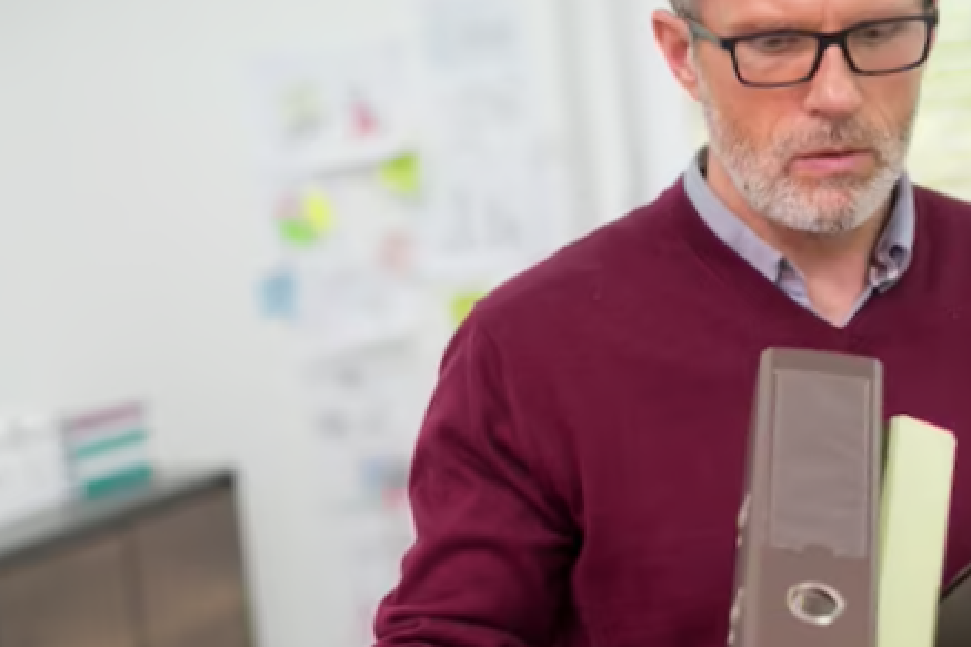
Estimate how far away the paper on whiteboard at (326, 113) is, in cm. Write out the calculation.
Endpoints: (261, 113), (408, 96)
Actual size ≈ 25.3 cm
Apparent size = √((408 - 261)² + (113 - 96)²) = 148 px
Focal length ≈ 2330 px
Distance from the camera = focal length · actual size / apparent size = 2330 · 25.3 / 148 = 398.3 cm
